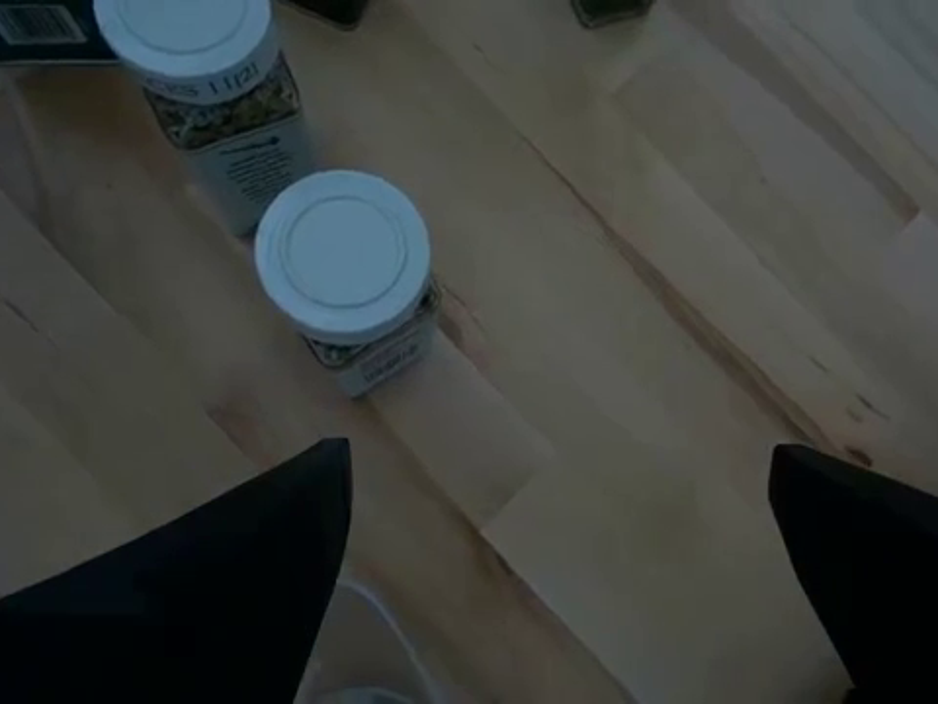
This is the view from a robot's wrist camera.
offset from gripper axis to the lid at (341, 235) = Left: 0.06 meters / up: 0.03 meters.
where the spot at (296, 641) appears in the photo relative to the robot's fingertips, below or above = Below.
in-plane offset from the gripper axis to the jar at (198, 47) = Left: 0.09 meters / up: 0.07 meters.
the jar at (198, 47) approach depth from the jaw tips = 0.09 meters.
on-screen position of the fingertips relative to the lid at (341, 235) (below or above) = Below.
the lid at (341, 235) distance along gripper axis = 0.07 meters.
